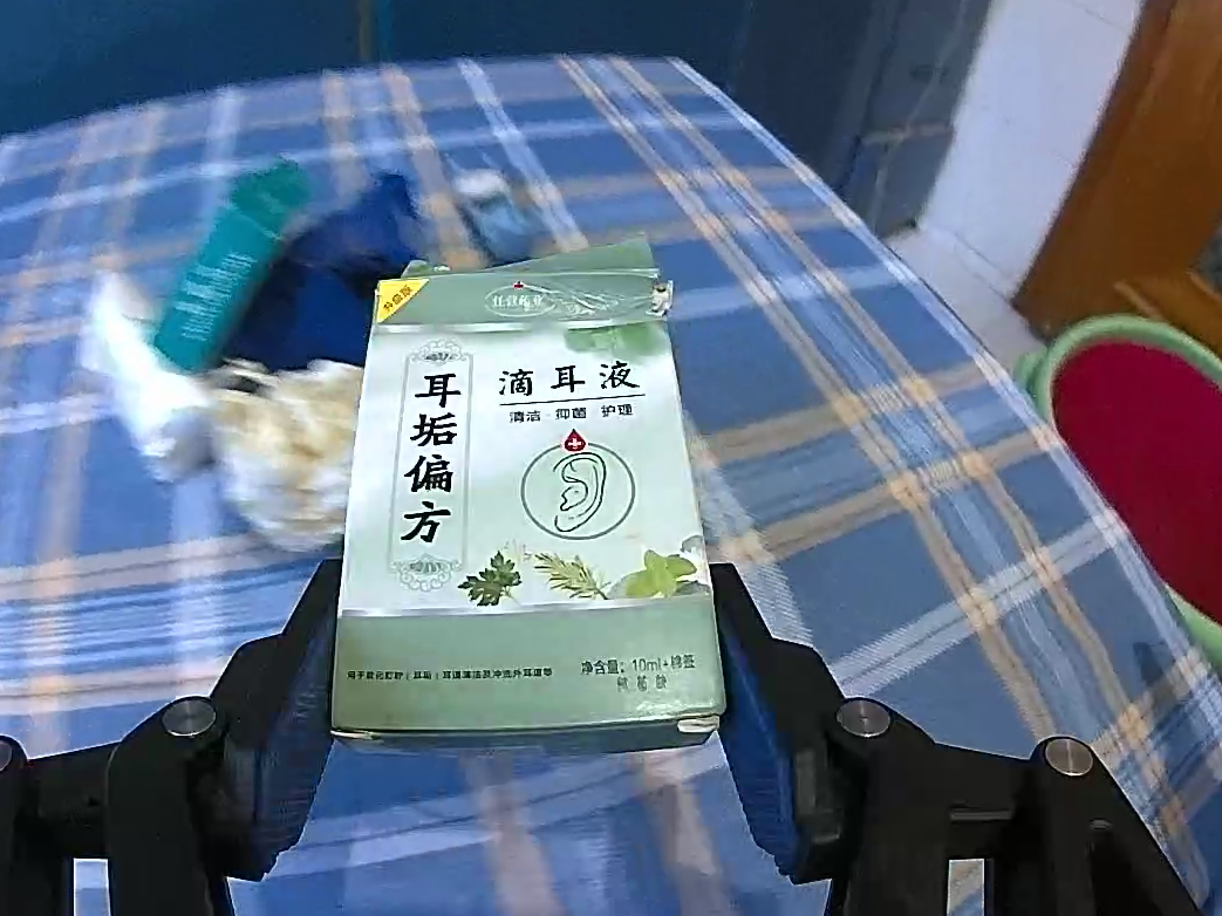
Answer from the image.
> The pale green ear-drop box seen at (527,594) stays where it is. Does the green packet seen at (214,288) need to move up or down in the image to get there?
down
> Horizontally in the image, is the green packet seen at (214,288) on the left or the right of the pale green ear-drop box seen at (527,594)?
left
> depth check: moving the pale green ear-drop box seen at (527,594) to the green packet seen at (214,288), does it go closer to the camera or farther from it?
farther
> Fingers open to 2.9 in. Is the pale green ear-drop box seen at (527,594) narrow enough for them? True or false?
true
